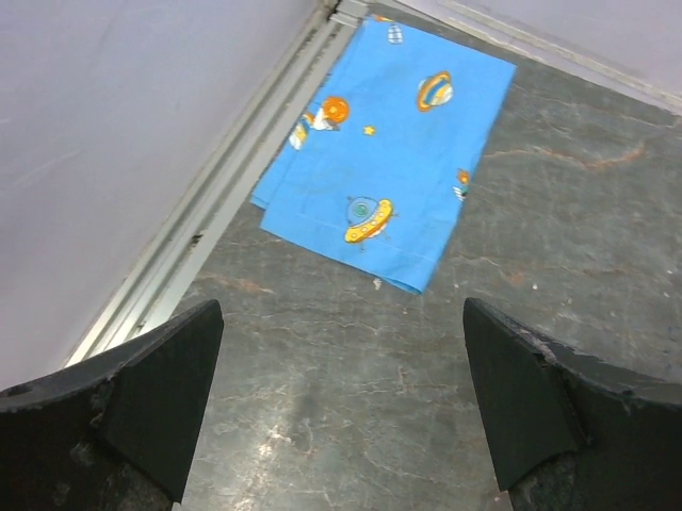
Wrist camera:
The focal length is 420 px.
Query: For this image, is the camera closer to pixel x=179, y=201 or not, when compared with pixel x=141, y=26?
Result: no
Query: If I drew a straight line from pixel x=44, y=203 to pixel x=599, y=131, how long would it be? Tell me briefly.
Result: From pixel x=44, y=203 to pixel x=599, y=131 it is 0.509 m.
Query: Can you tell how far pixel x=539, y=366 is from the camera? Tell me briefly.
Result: Pixel x=539, y=366 lies at roughly 0.090 m from the camera.
